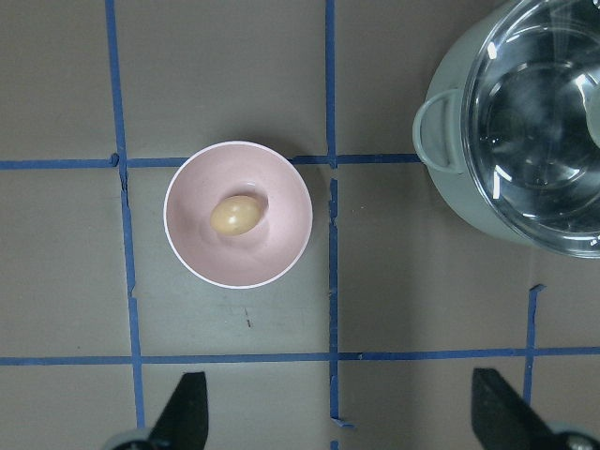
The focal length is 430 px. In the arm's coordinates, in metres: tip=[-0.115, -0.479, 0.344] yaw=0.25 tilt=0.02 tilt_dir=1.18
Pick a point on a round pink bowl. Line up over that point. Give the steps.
Round pink bowl: at (253, 258)
Spot straight below the gripper: (311, 246)
Offset right in the picture ≈ -0.068 m
Offset up in the picture ≈ -0.011 m
Picture right, in the arm's axes = (cos(yaw), sin(yaw)) = (cos(0.25), sin(0.25)) = (0.969, 0.247)
Picture up, in the arm's axes = (-sin(yaw), cos(yaw)) = (-0.247, 0.969)
Move = offset right × picture right + offset up × picture up = -0.068 × (0.969, 0.247) + (-0.011) × (-0.247, 0.969) = (-0.063, -0.027) m
Target = tip + move = (-0.115, -0.479) + (-0.063, -0.027) = (-0.178, -0.506) m
Distance to move = √((-0.063)² + (-0.027)²) = 0.069 m
Already lined up (within 0.02 m)? 0.069 ≥ 0.02, so no
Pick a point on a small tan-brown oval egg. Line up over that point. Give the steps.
Small tan-brown oval egg: at (238, 213)
Spot straight below the gripper: (311, 246)
Offset right in the picture ≈ -0.079 m
Offset up in the picture ≈ 0.043 m
Picture right, in the arm's axes = (cos(yaw), sin(yaw)) = (cos(0.25), sin(0.25)) = (0.969, 0.247)
Picture up, in the arm's axes = (-sin(yaw), cos(yaw)) = (-0.247, 0.969)
Move = offset right × picture right + offset up × picture up = -0.079 × (0.969, 0.247) + 0.043 × (-0.247, 0.969) = (-0.087, 0.022) m
Target = tip + move = (-0.115, -0.479) + (-0.087, 0.022) = (-0.202, -0.457) m
Distance to move = √((-0.087)² + 0.022²) = 0.090 m
Already lined up (within 0.02 m)? 0.090 ≥ 0.02, so no
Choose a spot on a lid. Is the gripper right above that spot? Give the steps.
Lid: at (530, 126)
Spot straight below the gripper: (311, 246)
Offset right in the picture ≈ 0.227 m
Offset up in the picture ≈ 0.128 m
Picture right, in the arm's axes = (cos(yaw), sin(yaw)) = (cos(0.25), sin(0.25)) = (0.969, 0.247)
Picture up, in the arm's axes = (-sin(yaw), cos(yaw)) = (-0.247, 0.969)
Move = offset right × picture right + offset up × picture up = 0.227 × (0.969, 0.247) + 0.128 × (-0.247, 0.969) = (0.188, 0.180) m
Target = tip + move = (-0.115, -0.479) + (0.188, 0.180) = (0.073, -0.299) m
Distance to move = √(0.188² + 0.180²) = 0.260 m
Lined up (within 0.02 m)? 0.260 ≥ 0.02, so no
